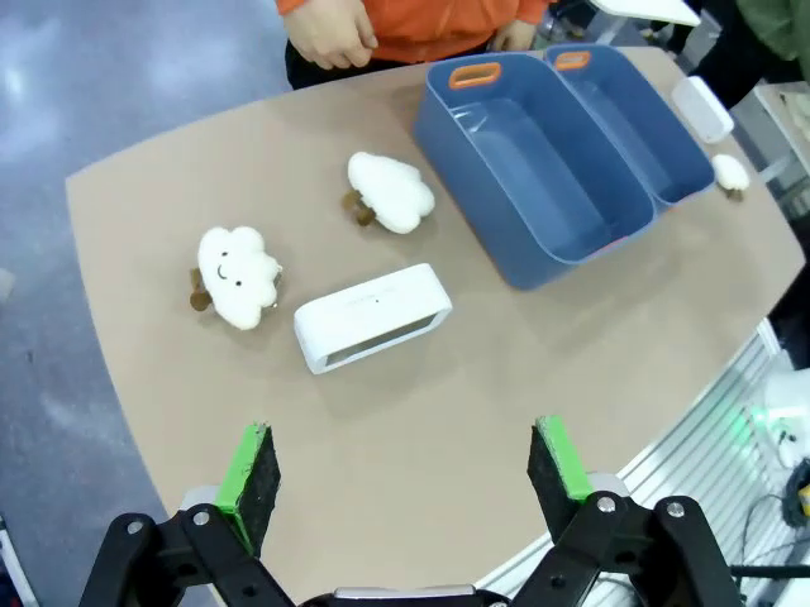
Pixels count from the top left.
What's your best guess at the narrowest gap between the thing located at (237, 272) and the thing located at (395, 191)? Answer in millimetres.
112 mm.

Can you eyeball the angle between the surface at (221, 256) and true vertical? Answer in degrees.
84 degrees.

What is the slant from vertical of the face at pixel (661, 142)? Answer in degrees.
3 degrees.

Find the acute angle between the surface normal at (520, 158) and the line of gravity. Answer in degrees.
1 degree.

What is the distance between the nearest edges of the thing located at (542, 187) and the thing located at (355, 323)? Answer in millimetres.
97 mm.

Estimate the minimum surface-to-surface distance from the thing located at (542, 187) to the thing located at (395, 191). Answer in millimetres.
31 mm.

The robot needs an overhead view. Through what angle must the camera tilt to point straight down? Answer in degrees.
24 degrees.

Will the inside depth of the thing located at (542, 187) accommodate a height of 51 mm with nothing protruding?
Yes.

